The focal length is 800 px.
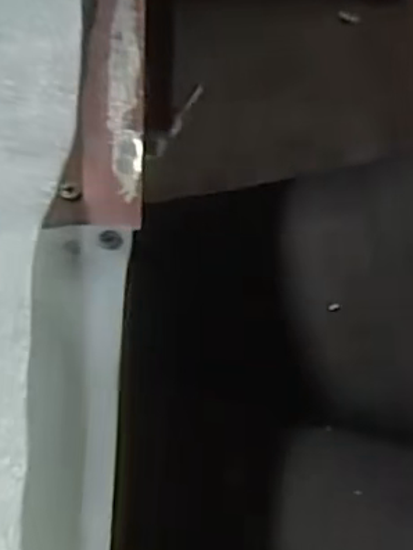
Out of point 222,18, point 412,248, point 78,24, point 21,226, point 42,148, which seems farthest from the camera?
point 222,18

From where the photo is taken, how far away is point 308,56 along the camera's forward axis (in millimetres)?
1175

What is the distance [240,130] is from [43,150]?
1.00 m

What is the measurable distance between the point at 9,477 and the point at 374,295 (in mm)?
220

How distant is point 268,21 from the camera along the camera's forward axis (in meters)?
1.12

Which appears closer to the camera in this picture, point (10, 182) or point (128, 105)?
point (10, 182)

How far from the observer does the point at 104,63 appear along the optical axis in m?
0.29

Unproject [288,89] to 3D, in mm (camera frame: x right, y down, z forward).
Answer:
(120, -274, 1196)

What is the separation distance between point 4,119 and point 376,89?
41.76 inches

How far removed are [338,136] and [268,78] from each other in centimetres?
16.8

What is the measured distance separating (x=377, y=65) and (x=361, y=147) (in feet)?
0.43

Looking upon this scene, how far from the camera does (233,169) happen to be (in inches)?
50.36

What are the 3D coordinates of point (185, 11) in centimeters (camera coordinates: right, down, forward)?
(-3.0, -36.3, 109.8)

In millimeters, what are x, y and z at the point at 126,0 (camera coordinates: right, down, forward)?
(-30, -104, 299)

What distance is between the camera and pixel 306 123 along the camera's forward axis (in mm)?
1265

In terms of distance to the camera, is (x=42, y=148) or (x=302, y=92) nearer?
(x=42, y=148)

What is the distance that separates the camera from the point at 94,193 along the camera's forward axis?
26.6 cm

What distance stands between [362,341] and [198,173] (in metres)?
0.92

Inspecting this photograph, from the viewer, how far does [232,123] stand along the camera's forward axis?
122.3cm

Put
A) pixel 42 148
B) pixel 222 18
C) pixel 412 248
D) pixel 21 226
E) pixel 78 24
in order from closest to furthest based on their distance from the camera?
pixel 21 226
pixel 42 148
pixel 78 24
pixel 412 248
pixel 222 18

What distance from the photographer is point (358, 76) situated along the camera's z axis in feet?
4.01

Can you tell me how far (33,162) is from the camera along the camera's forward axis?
0.25m
